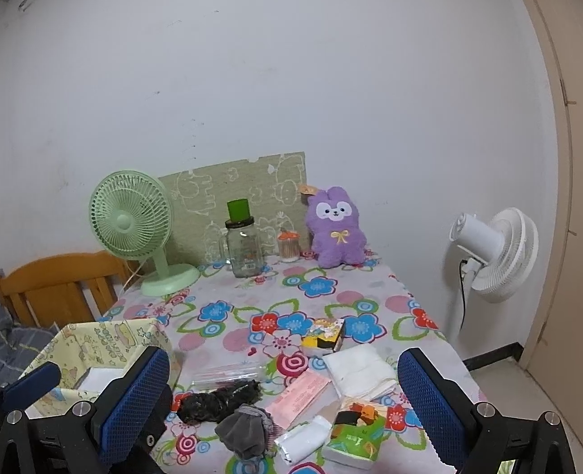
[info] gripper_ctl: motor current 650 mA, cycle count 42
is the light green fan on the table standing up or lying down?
the light green fan is standing upright.
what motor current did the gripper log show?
650 mA
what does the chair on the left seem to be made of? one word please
wood
What's the distance to the yellow snack box located at [323, 334] from the camera position?
0.387 m.
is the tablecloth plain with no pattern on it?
no, it has a floral pattern
